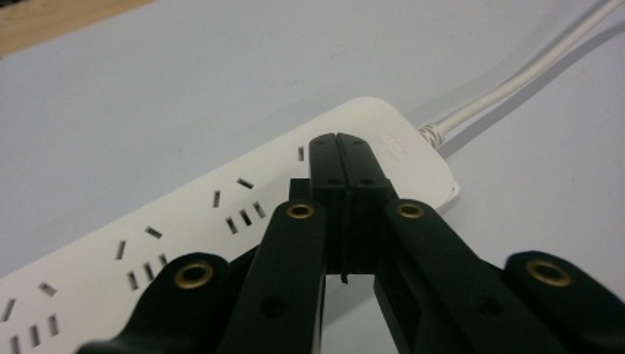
How far is the white power strip seen at (221,221) from where the picture was taken? Reply in plain English.
Answer: About 13.8 cm.
